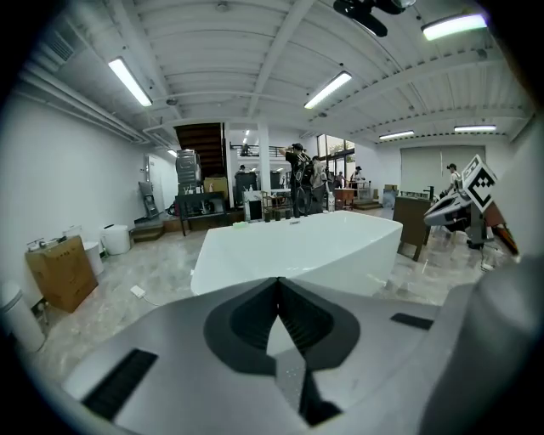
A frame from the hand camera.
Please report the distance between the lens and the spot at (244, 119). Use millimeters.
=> 2771 millimeters.
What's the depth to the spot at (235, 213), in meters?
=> 3.166 meters.
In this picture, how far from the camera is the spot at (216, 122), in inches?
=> 112.5 inches.
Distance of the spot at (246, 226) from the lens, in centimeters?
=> 101.5 centimeters.
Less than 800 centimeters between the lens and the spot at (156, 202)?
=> Yes.
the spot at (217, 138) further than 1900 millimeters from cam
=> Yes.
